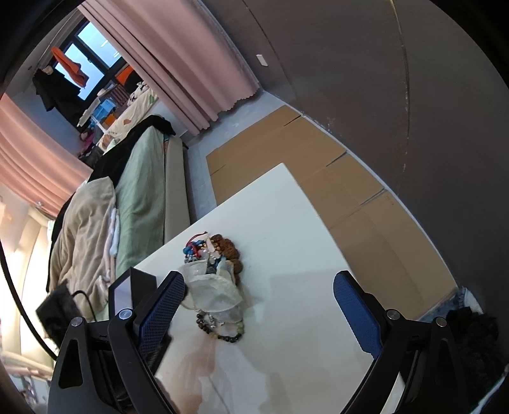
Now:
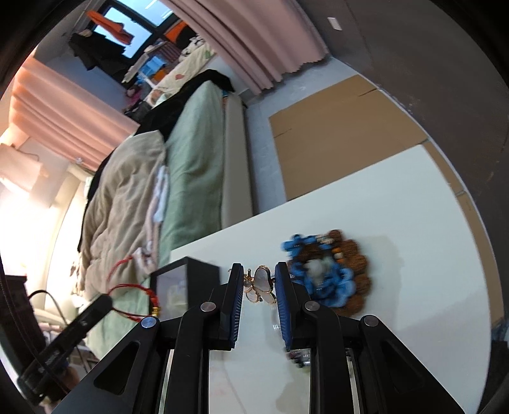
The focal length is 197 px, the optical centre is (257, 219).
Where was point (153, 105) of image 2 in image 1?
[104, 150]
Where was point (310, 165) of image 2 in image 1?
hidden
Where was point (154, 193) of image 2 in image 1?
[108, 231]
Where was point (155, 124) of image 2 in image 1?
[105, 171]
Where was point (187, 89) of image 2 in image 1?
[133, 136]
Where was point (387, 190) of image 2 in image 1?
[253, 202]
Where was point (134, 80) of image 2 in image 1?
[88, 123]
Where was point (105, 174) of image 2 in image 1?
[67, 216]
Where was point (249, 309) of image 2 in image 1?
hidden
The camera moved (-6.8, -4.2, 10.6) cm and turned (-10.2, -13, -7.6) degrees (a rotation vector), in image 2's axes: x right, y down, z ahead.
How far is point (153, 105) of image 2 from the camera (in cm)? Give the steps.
Match in image 1: (104, 150)
Lens distortion: too large to triangulate
Estimated depth ≈ 132.0 cm
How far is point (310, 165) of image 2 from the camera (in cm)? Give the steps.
Match in image 1: hidden, so can't triangulate
Estimated depth ≈ 81.3 cm
